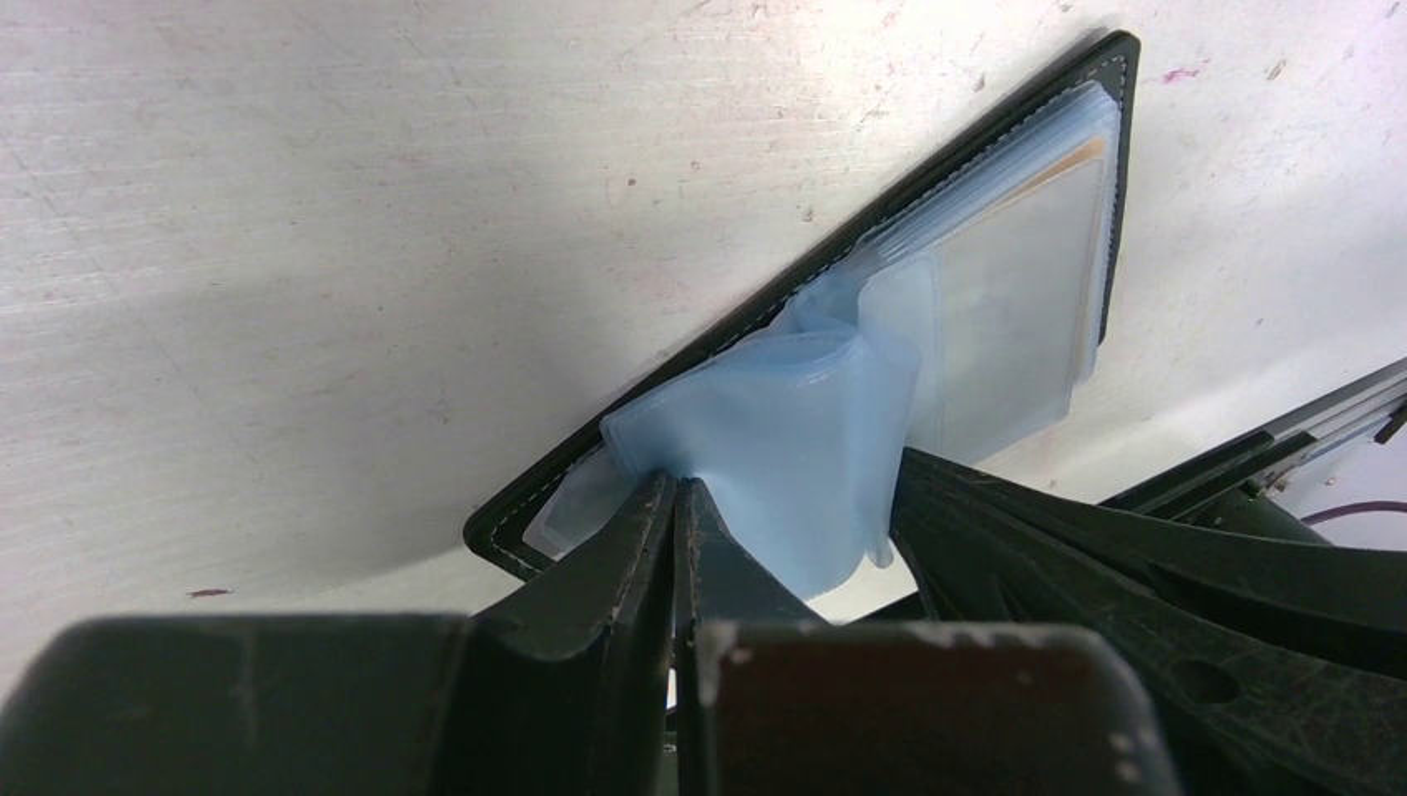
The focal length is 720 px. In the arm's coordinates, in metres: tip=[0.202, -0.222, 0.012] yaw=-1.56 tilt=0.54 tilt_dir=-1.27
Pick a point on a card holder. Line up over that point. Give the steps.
Card holder: pixel (1105, 65)
Spot straight below the gripper: (660, 467)
Gap right in the image ≈ 0.097 m
Gap up in the image ≈ 0.069 m
Image right, in the arm's axes = (cos(yaw), sin(yaw)) = (cos(-1.56), sin(-1.56)) = (0.011, -1.000)
Image up, in the arm's axes = (-sin(yaw), cos(yaw)) = (1.000, 0.011)
Move = gap right · image right + gap up · image up = 0.097 · (0.011, -1.000) + 0.069 · (1.000, 0.011) = (0.070, -0.096) m
Goal = tip + move = (0.202, -0.222) + (0.070, -0.096) = (0.272, -0.318) m
Length of the move = √(0.070² + (-0.096)²) = 0.119 m
Already lined up (within 0.02 m)? 0.119 ≥ 0.02, so no
